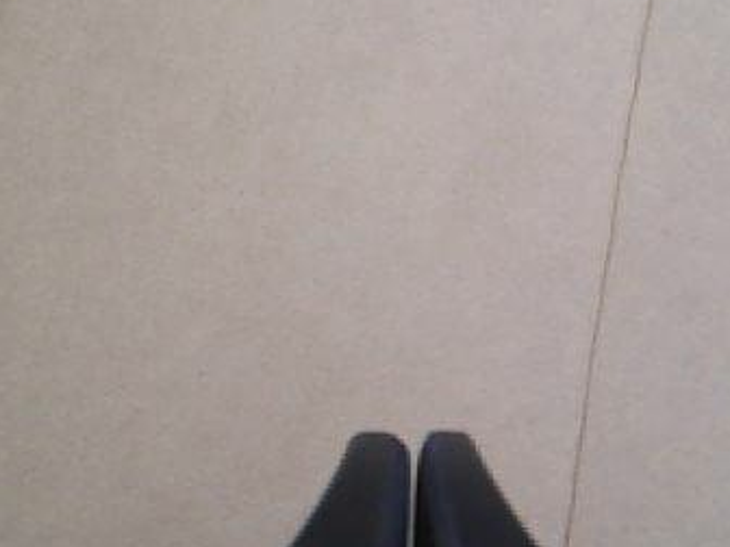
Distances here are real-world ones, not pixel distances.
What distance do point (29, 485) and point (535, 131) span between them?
6.27 inches

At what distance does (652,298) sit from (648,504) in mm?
51

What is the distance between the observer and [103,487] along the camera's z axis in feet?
0.889

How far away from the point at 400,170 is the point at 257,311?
0.178 feet

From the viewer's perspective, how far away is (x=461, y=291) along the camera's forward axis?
10.93 inches

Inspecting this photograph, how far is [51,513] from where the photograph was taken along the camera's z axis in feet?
0.884

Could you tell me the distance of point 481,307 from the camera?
276mm

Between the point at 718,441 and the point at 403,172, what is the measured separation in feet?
0.347

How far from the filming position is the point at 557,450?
26.2 centimetres

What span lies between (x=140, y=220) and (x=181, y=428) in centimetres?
5.8

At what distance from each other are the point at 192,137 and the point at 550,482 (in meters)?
0.134

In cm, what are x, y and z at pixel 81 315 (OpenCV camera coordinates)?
(-7.4, 1.1, 28.5)

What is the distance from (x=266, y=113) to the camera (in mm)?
299

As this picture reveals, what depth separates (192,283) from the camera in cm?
28.6

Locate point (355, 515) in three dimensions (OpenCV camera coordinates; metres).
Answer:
(-0.001, 0.022, 0.098)

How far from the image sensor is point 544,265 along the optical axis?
278mm

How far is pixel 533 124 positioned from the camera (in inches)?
11.46

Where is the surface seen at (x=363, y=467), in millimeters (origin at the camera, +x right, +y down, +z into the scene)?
(0, 20, 109)
